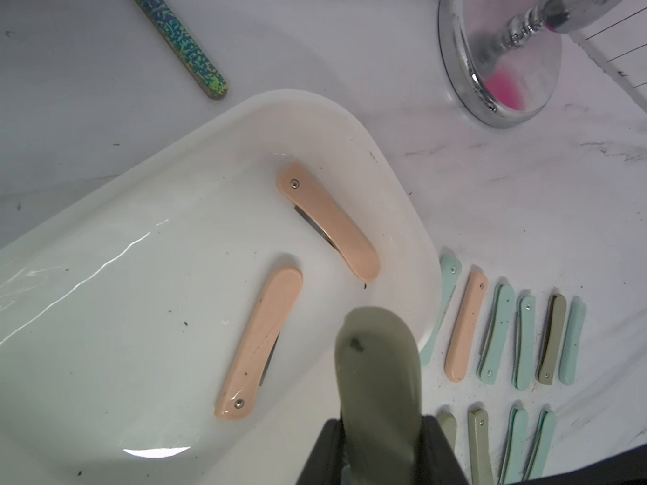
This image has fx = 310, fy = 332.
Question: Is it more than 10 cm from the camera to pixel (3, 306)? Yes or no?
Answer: Yes.

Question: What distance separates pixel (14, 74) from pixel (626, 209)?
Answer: About 63.2 cm.

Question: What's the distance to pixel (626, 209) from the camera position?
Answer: About 40.1 cm.

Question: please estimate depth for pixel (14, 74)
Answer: About 17.8 cm.

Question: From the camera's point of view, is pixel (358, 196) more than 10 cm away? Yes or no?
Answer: Yes.

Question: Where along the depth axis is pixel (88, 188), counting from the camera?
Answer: About 18.8 cm.

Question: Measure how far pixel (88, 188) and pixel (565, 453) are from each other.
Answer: About 55.6 cm.

